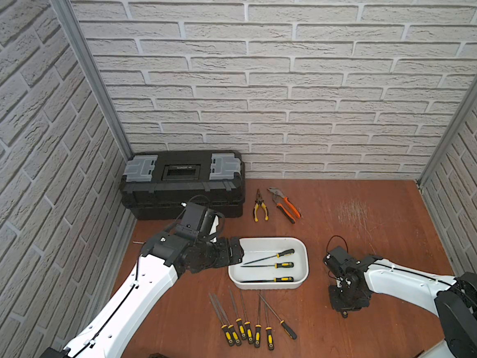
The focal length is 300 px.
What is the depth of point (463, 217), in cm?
102.0
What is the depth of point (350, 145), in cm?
114.7
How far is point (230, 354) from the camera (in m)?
0.813
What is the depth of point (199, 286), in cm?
94.3
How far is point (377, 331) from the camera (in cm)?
85.7
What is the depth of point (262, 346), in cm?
83.0
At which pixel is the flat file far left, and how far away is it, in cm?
(226, 329), 84.9 cm
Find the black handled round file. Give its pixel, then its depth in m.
(291, 333), 0.840 m
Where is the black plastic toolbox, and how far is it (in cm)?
(215, 179), 100.1 cm
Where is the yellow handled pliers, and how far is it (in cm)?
(259, 201), 114.4 cm
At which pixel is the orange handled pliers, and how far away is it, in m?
(279, 199), 1.160 m
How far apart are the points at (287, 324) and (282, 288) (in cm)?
10.8
